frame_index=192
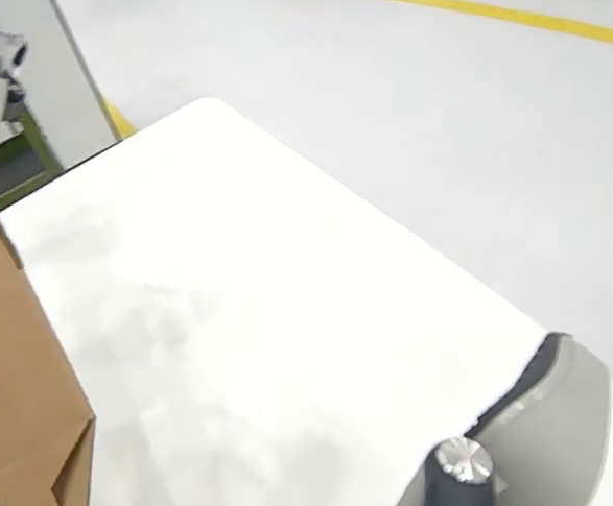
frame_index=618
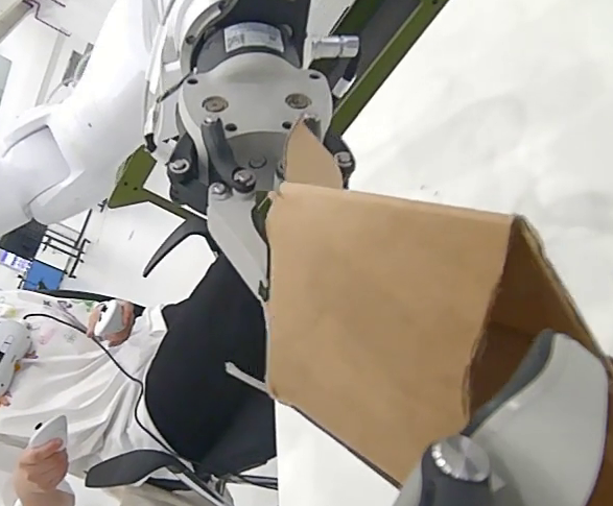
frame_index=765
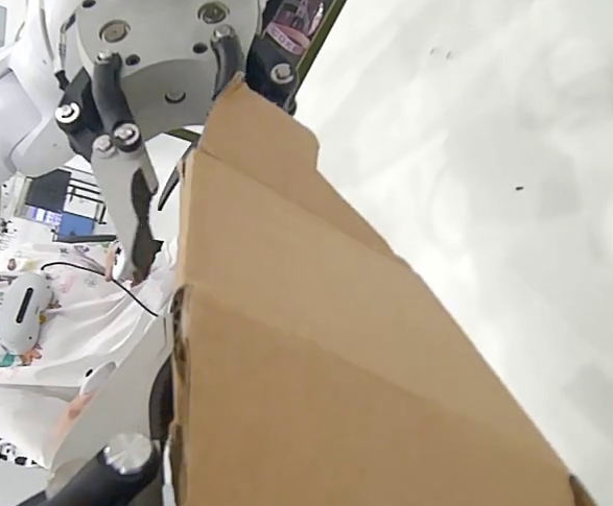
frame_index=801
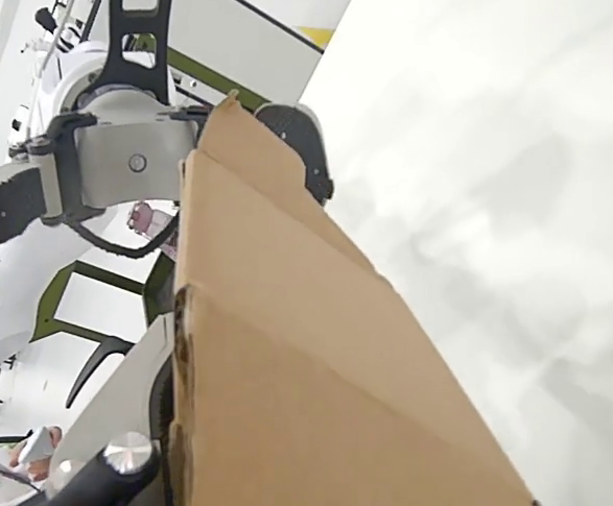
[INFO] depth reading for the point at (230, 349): 0.072 metres
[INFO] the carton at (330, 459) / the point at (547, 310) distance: 0.258 metres
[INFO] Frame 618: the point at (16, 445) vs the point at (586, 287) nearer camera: the point at (586, 287)
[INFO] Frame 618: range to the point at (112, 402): 0.840 metres
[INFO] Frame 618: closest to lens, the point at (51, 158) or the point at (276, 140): the point at (276, 140)
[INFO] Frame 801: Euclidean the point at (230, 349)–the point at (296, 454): 0.018 metres
